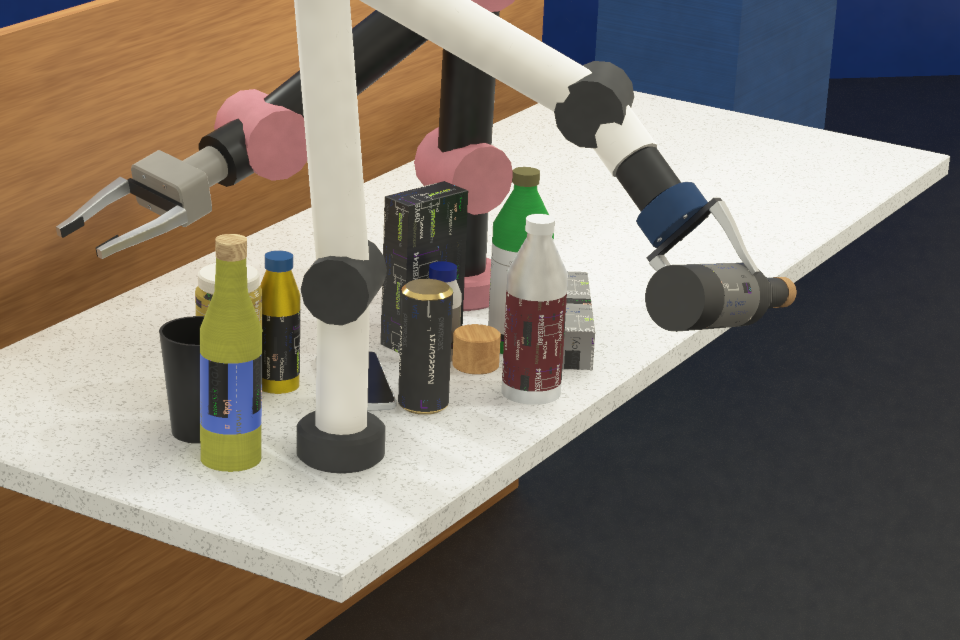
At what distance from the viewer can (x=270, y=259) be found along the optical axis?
240.6 centimetres

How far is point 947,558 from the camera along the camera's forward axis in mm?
3743

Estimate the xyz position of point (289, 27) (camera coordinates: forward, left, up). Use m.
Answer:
(3.023, 0.247, 0.380)

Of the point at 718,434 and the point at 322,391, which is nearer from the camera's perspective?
the point at 322,391

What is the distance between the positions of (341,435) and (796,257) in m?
0.841

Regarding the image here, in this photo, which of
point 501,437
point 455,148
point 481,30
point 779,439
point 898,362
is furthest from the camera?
point 898,362

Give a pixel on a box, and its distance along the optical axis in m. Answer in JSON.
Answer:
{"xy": [420, 244], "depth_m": 2.526}

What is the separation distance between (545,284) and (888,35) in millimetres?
4123

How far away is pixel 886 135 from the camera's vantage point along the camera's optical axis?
5.867 metres

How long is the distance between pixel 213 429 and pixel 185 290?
482mm

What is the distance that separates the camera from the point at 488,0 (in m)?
2.562

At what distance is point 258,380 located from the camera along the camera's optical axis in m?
2.258

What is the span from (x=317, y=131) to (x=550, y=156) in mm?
1099

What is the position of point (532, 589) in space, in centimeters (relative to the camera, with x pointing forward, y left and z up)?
(358.9, -8.1, -41.5)

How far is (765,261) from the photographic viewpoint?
113.61 inches

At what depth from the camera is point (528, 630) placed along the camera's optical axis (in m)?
3.471

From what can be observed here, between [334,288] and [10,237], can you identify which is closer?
[334,288]

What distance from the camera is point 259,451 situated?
7.514 ft
